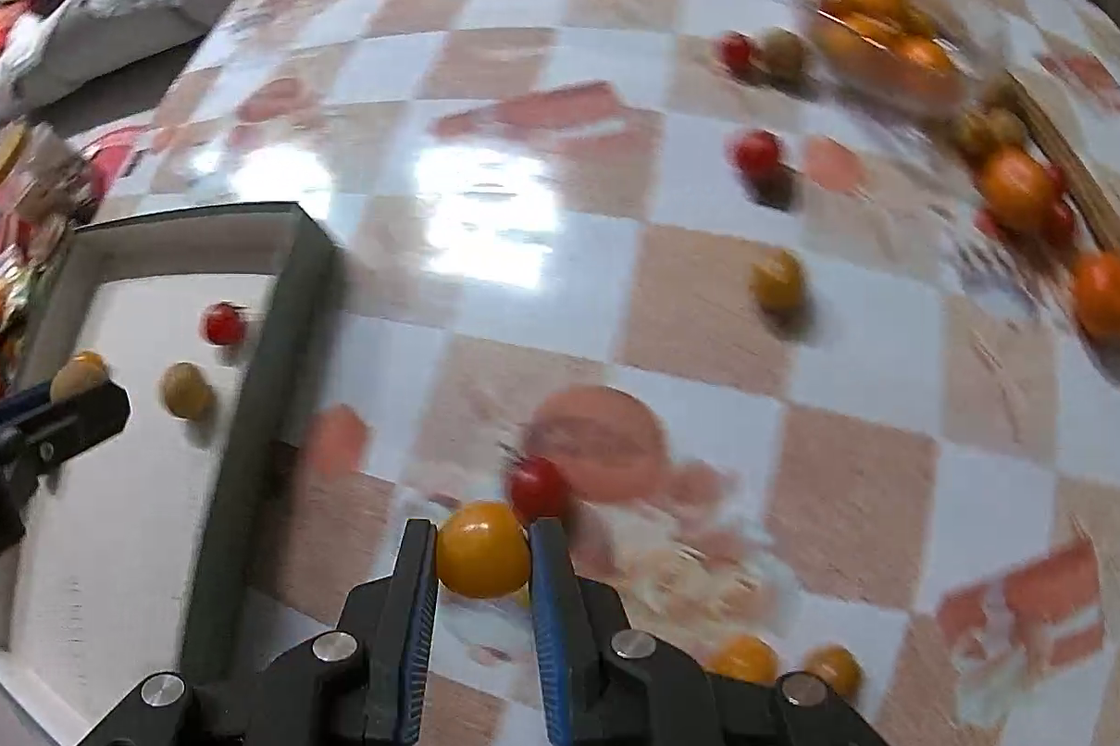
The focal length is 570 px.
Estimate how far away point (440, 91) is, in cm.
27.4
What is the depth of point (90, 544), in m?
0.249
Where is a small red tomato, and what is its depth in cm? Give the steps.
Location: (537, 483)
Edge pixels: (508, 494), (566, 482)
Apparent size = √((566 − 508)² + (494 − 482)²) = 59 px
True size ≈ 1.9 cm
Distance = focal length × true size ÷ apparent size = 570 × 1.9 ÷ 59 = 18.4 cm
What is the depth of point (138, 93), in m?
1.423
